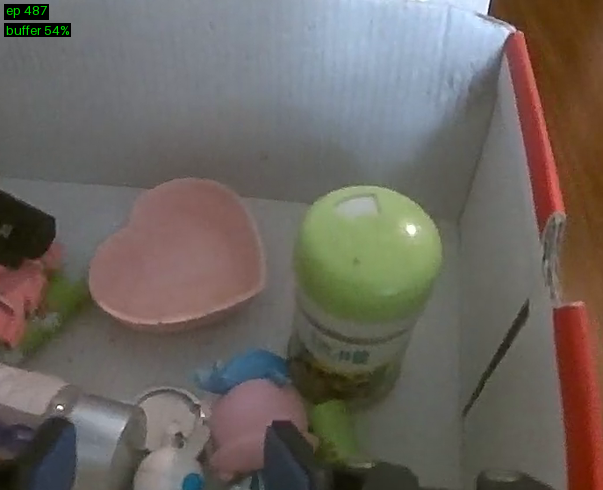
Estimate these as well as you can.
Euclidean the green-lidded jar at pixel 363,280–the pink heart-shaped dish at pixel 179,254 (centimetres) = 10.1
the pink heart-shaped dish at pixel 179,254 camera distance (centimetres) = 26.0
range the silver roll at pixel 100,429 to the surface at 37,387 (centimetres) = 2.9
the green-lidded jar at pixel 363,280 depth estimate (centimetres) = 18.5
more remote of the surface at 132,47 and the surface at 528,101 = surface at 132,47
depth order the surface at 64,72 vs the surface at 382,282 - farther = surface at 64,72
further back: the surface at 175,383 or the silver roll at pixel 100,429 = surface at 175,383
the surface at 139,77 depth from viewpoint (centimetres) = 26.2
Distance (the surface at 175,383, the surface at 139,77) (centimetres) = 12.7
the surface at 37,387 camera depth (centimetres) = 20.1
